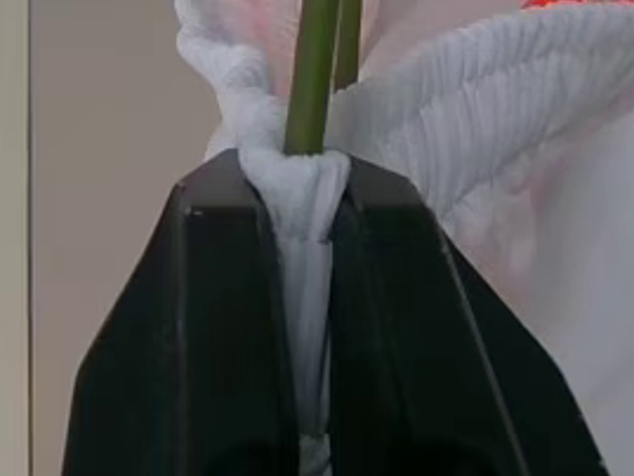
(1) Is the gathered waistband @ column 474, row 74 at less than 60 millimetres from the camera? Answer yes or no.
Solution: No.
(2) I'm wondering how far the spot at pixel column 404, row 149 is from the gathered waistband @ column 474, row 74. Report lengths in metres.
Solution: Approx. 0.012 metres.
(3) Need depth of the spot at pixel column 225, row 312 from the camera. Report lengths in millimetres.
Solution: Approx. 67 millimetres.
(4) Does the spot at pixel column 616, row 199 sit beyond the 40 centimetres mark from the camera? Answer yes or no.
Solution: No.
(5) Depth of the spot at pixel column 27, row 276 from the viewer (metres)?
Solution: Approx. 0.316 metres.
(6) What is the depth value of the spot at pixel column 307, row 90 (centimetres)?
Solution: Approx. 8.7 centimetres.
